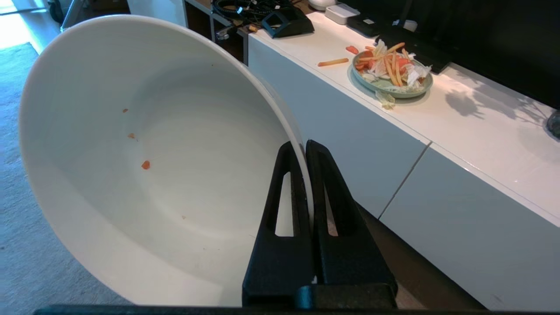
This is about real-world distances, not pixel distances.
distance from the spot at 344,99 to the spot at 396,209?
About 0.314 m
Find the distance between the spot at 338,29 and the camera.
About 0.878 m
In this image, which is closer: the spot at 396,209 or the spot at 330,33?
The spot at 396,209
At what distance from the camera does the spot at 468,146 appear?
About 0.570 m
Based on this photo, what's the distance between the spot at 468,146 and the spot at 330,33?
About 0.512 m
